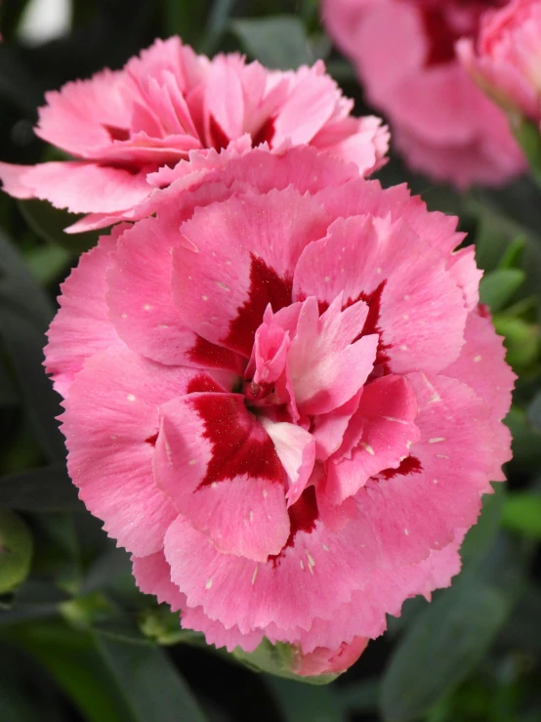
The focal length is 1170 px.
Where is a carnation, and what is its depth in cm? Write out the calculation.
Pixel: (284, 401)
Opposite edges: (245, 154), (323, 670)
Size in pixels = √((323 - 245)² + (670 - 154)²) = 522 px
Actual size ≈ 5.3 cm
Depth = focal length × actual size / size in pixels = 1170 × 5.3 / 522 = 11.9 cm
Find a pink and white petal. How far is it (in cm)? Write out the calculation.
Pixel: (276, 577)
Opposite edges: (175, 581), (372, 564)
Size in pixels = √((372 - 175)² + (581 - 564)²) = 198 px
Actual size ≈ 2.0 cm
Depth = focal length × actual size / size in pixels = 1170 × 2.0 / 198 = 11.8 cm
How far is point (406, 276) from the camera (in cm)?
11.9
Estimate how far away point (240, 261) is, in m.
0.119
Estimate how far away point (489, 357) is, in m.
0.126
